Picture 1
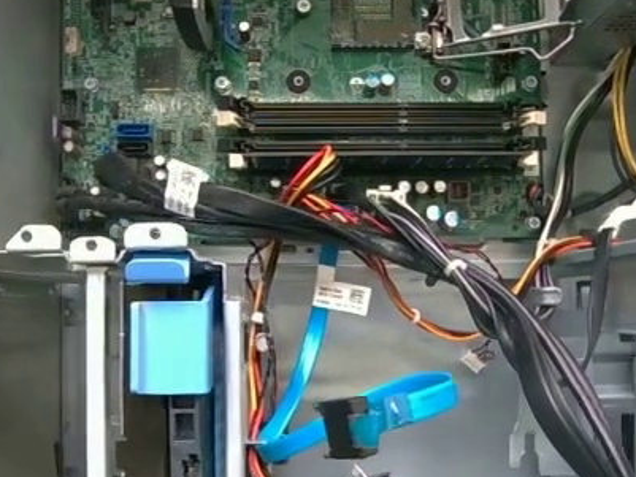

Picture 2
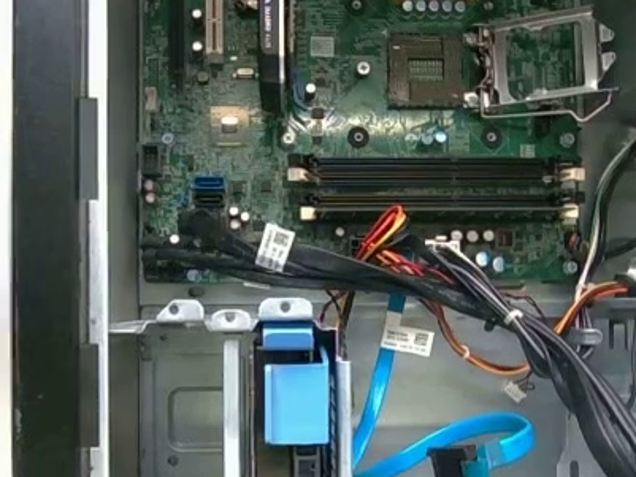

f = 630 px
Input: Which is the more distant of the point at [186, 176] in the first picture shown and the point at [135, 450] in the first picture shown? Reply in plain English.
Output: It's the point at [186, 176] in the first picture shown.
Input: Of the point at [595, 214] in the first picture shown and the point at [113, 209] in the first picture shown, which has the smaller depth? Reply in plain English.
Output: the point at [113, 209] in the first picture shown
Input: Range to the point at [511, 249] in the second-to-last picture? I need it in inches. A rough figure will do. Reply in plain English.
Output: It's about 13 inches away.
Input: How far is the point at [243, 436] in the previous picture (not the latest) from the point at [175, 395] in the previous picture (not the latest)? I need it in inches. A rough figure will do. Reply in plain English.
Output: I'd say 1 inch.
